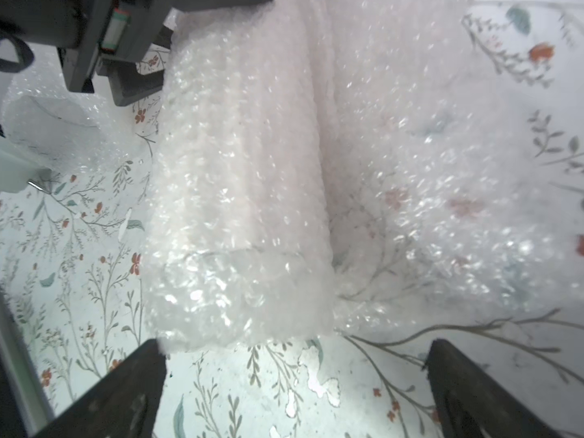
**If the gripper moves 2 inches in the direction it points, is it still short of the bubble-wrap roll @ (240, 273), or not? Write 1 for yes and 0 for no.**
0

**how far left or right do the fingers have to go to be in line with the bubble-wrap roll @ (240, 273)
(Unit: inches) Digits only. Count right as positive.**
-0.9

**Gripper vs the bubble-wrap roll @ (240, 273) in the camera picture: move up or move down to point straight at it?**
up

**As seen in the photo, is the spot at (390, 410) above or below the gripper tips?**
below

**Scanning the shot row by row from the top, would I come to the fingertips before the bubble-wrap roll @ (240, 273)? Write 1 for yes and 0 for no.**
0

